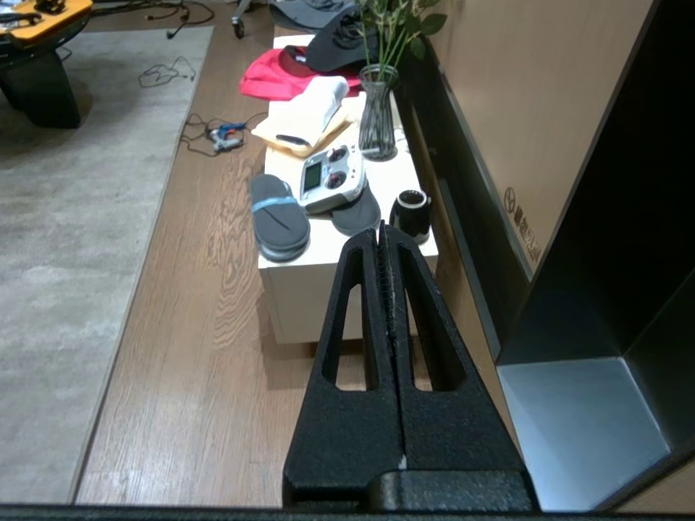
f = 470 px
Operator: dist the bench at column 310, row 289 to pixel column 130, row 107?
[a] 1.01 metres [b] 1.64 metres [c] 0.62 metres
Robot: b
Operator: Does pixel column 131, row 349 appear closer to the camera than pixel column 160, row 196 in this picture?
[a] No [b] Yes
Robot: b
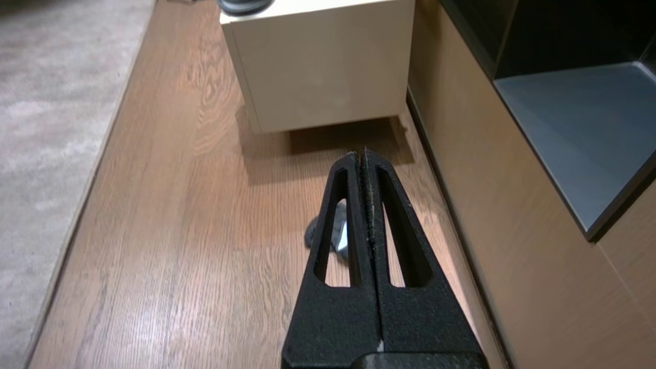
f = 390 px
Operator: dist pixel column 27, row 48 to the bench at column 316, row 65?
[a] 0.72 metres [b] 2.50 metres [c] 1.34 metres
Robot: c
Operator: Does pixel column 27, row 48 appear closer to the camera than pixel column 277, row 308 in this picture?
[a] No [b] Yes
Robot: a
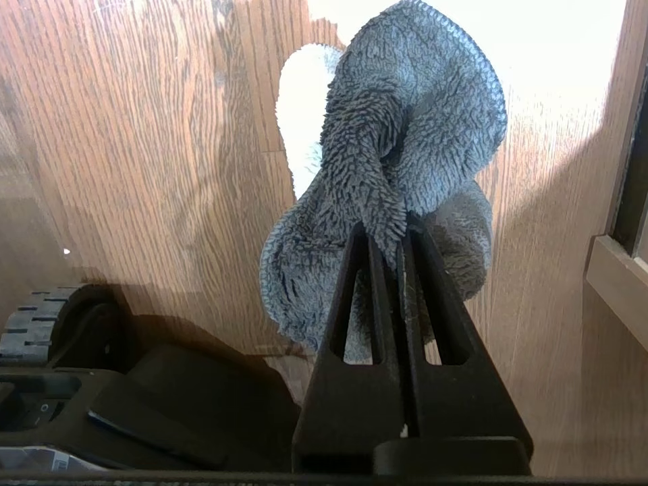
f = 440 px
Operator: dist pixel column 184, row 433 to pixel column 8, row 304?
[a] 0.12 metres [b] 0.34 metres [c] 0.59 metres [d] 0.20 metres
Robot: b
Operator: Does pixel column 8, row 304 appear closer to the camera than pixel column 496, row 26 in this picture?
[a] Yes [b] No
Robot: b
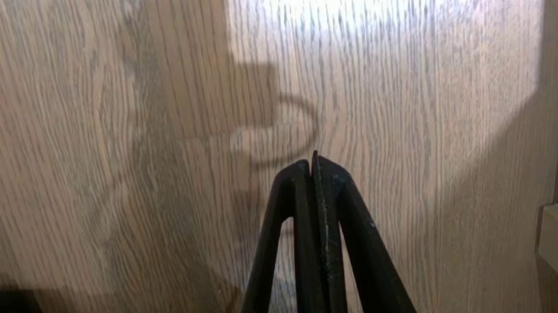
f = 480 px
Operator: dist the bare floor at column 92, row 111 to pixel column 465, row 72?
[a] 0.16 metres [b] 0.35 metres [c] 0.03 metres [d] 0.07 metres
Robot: b
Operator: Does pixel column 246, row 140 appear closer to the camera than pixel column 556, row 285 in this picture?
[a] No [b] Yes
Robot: b
